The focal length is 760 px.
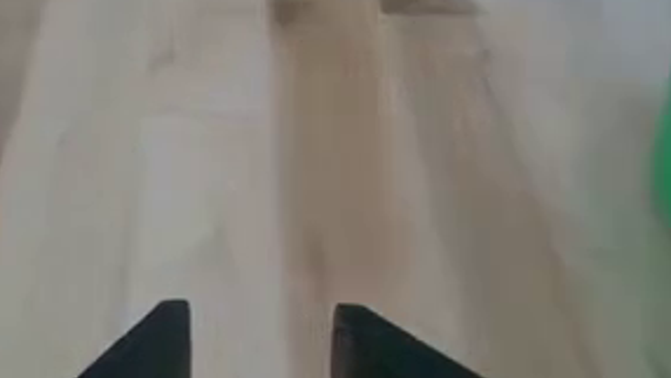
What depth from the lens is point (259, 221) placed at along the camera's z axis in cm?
22.6

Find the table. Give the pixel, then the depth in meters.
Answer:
(214,57), 0.276 meters

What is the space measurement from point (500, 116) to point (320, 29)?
2.91 inches

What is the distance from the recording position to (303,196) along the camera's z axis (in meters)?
0.235

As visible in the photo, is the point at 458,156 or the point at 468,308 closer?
the point at 468,308

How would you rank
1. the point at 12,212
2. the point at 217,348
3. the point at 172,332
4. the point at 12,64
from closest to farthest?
the point at 172,332
the point at 217,348
the point at 12,212
the point at 12,64

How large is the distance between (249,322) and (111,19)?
14.5cm

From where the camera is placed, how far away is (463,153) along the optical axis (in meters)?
0.257

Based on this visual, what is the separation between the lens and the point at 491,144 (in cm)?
26.1

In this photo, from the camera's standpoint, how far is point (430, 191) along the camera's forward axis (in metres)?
0.244

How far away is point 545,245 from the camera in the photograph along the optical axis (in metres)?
0.235

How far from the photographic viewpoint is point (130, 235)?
0.216 meters

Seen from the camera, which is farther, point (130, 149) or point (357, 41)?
point (357, 41)

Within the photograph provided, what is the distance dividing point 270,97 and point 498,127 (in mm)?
76

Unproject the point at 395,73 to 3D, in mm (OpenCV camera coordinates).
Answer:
(20, -41, 281)

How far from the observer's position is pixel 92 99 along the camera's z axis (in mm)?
252

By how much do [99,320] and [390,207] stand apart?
0.305 ft

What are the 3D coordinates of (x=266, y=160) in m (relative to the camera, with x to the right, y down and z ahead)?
(-0.023, -0.009, 0.243)
